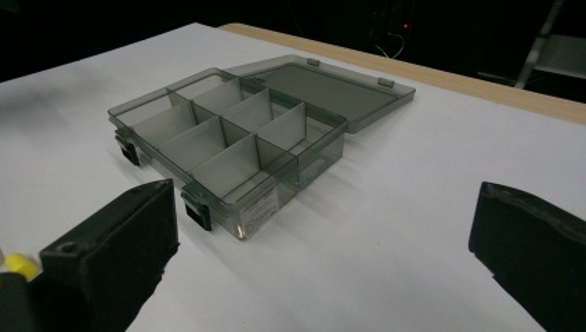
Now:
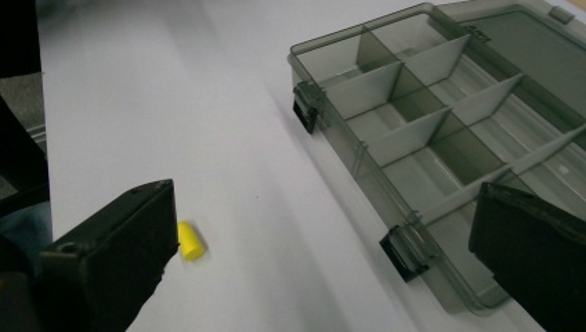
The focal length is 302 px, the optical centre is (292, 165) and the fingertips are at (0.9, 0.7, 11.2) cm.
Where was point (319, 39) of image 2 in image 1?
[132, 102]
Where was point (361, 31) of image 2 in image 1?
[166, 92]
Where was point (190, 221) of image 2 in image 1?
[28, 255]
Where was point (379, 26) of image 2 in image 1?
[181, 88]
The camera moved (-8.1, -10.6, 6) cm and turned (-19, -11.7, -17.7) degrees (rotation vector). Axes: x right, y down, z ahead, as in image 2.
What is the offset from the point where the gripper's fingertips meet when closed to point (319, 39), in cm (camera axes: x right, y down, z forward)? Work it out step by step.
Match in image 1: (132, 102)
Lens distortion: small
Without the rotation = (132, 102) rotated by (19, 11.7, 17.7) degrees = (229, -46)
Parallax in x = 229 - 319 = -90 px
Pixels from centre = 229 - 292 = -63 px
Depth = (focal length * move right - pixels from centre * move ahead) / parallax = (302 * (-8.1) - (-63) * 6) / (-90) = (-2446.2 - (-378)) / (-90) = -2068.2 / (-90) = 23.0 cm
Right of the camera = (x - centre x) * depth / focal length = (319 - 292) * 23.0 / 302 = 2.1 cm
Down from the camera = (y - centre y) * depth / focal length = (39 - 165) * 23.0 / 302 = -9.6 cm
From the fingertips = (right, down, depth) - fingertips = (2.1, -9.6, 23.0) - (0.9, 0.7, 11.2) = (1.2, -10.3, 11.8) cm
Between the fingers? no
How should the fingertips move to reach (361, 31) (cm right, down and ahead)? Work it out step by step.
Match in image 1: (166, 92)
Lens distortion: small
Without the rotation = (166, 92) rotated by (19, 11.7, 17.7) degrees = (265, -50)
Parallax in x = 265 - 361 = -96 px
Pixels from centre = 265 - 292 = -27 px
Depth = (focal length * move right - pixels from centre * move ahead) / parallax = (302 * (-8.1) - (-27) * 6) / (-96) = (-2446.2 - (-162)) / (-96) = -2284.2 / (-96) = 23.8 cm
Right of the camera = (x - centre x) * depth / focal length = (361 - 292) * 23.8 / 302 = 5.4 cm
Down from the camera = (y - centre y) * depth / focal length = (31 - 165) * 23.8 / 302 = -10.6 cm
From the fingertips = (right, down, depth) - fingertips = (5.4, -10.6, 23.8) - (0.9, 0.7, 11.2) = (4.5, -11.3, 12.6) cm
Between the fingers? no
